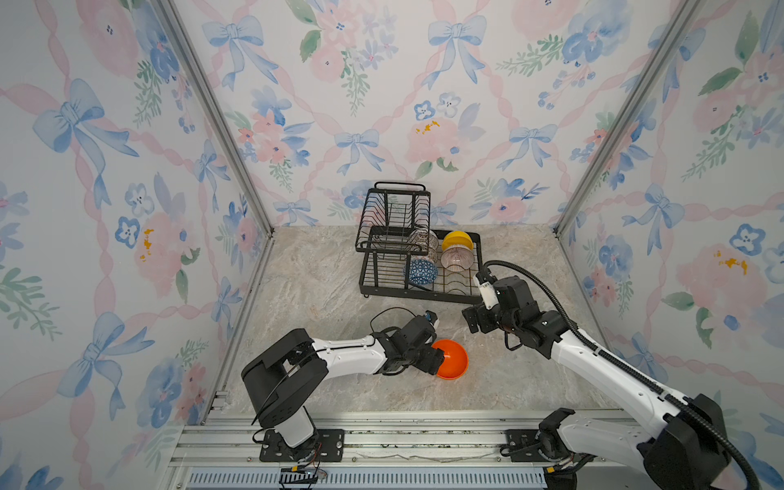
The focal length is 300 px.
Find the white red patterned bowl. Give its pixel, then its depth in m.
(426, 243), 0.846 m
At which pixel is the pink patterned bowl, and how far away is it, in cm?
(457, 258), 109.8 cm
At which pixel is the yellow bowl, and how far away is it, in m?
(455, 237), 1.073 m
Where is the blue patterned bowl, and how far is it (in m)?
(423, 272), 1.057 m
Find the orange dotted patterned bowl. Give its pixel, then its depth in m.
(428, 251), 0.843 m
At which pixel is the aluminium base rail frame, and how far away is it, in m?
(379, 450), 0.756 m
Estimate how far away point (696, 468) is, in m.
0.40
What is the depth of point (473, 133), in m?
0.97
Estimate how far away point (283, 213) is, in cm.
120.7
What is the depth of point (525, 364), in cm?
89.0
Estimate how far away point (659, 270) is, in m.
0.80
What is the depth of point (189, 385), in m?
0.79
